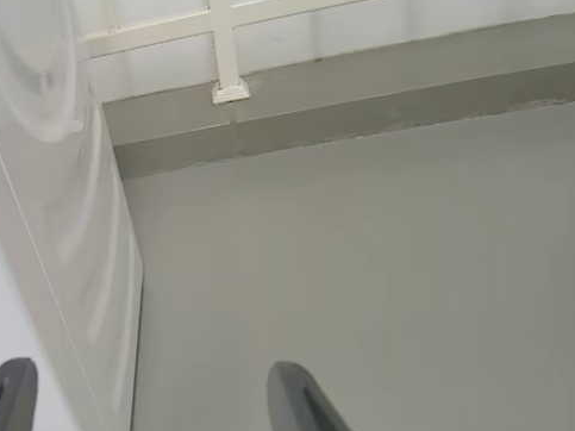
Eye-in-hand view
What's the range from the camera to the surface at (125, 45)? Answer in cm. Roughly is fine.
About 108 cm from the camera.
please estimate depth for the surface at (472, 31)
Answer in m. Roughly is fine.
Around 1.29 m.
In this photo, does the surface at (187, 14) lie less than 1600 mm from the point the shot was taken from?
yes
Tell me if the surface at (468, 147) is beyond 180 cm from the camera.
no
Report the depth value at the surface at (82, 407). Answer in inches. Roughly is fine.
17 in, roughly.
